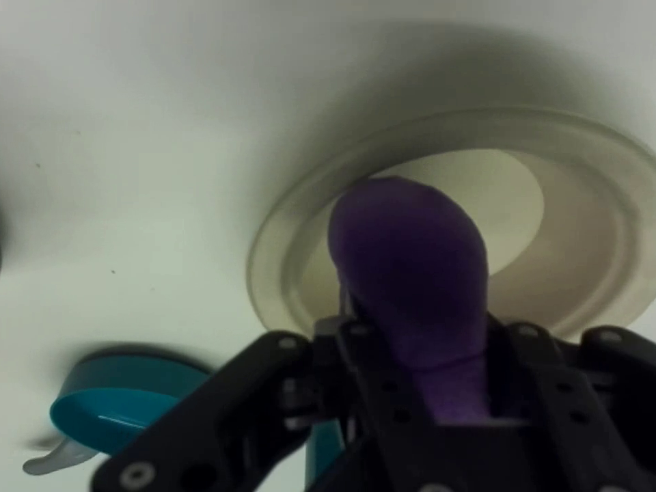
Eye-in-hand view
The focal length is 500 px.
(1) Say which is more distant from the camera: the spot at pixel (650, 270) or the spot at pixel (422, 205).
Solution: the spot at pixel (650, 270)
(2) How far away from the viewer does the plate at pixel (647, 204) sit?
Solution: 6.8 in
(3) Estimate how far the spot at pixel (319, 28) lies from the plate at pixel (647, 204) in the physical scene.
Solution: 4.9 in
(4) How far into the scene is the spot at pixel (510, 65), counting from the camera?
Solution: 6.8 in
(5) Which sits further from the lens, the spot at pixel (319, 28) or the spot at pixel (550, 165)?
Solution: the spot at pixel (550, 165)
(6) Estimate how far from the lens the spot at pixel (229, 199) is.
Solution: 8.4 in
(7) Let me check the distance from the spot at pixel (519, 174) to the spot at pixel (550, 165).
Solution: 0.6 in
